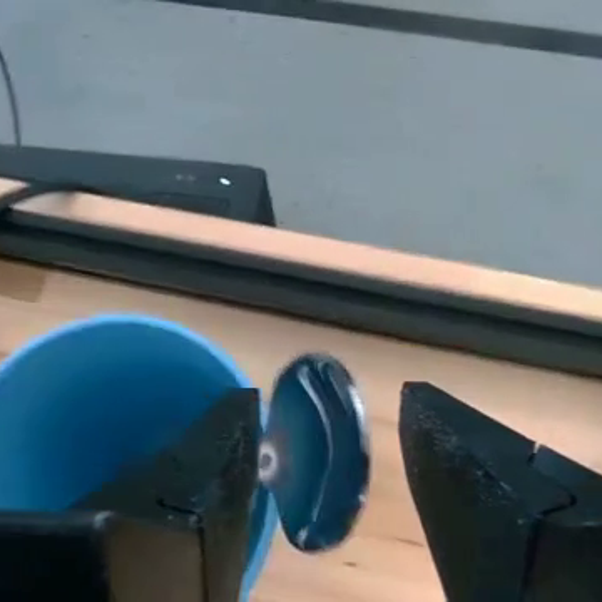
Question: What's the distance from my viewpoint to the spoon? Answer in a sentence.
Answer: It's roughly 13.3 centimetres from the lens.

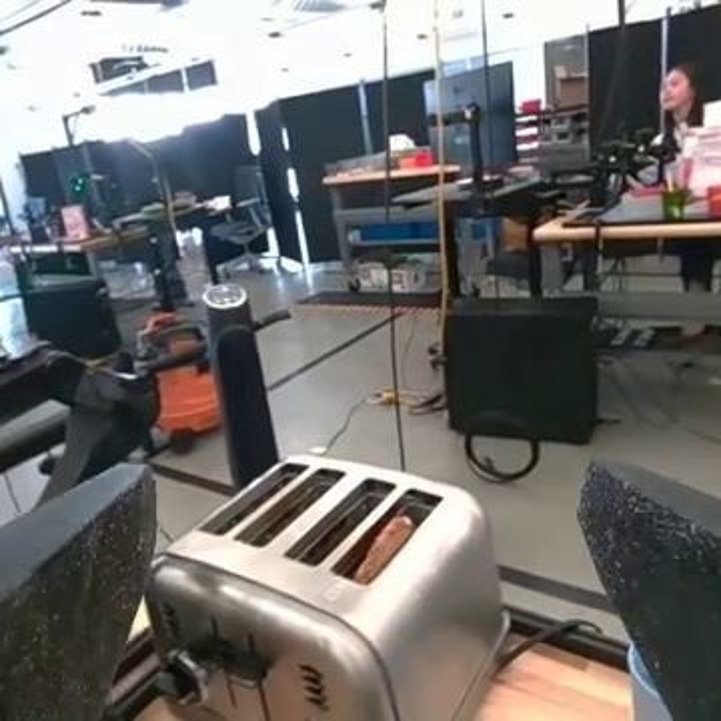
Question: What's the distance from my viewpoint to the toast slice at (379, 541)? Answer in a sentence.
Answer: It's roughly 52.8 centimetres from the lens.

